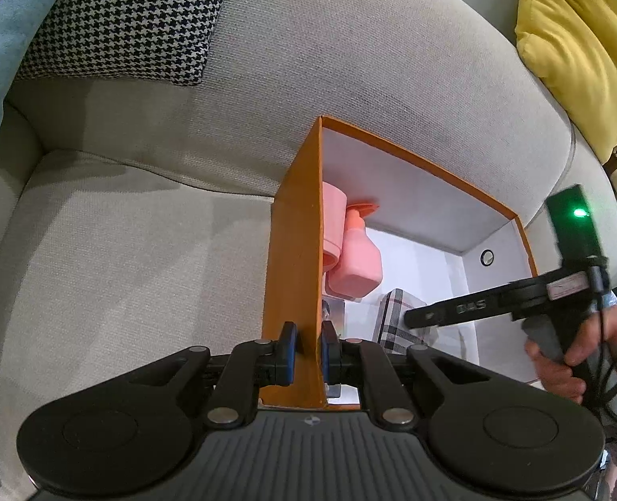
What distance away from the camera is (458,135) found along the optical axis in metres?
0.27

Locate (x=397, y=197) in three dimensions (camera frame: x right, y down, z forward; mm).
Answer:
(87, -53, 285)

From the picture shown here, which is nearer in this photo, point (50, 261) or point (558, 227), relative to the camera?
point (558, 227)

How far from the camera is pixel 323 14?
0.614 feet

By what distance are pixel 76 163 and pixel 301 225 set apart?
23.6cm

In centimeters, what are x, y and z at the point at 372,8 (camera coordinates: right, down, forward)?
(5.3, -20.2, 18.8)

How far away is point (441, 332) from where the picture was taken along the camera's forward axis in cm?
29.2

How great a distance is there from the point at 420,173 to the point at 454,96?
0.303 feet

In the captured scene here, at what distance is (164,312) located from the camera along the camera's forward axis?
208 millimetres

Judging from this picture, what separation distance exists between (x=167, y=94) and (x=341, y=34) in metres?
0.15

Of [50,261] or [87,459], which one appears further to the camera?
[50,261]

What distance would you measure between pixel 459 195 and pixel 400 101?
112 millimetres

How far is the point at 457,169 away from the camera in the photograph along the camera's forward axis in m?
0.30

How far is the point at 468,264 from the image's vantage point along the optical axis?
35.8cm

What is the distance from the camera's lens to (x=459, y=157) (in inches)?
11.44

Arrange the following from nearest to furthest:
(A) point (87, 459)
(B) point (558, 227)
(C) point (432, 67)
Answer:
(A) point (87, 459) < (B) point (558, 227) < (C) point (432, 67)

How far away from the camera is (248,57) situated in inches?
8.00

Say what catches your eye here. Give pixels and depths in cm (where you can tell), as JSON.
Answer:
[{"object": "houndstooth cushion", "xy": [122, 31]}, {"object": "yellow cushion", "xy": [578, 59]}, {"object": "beige sofa seat", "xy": [130, 271], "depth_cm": 20.9}]
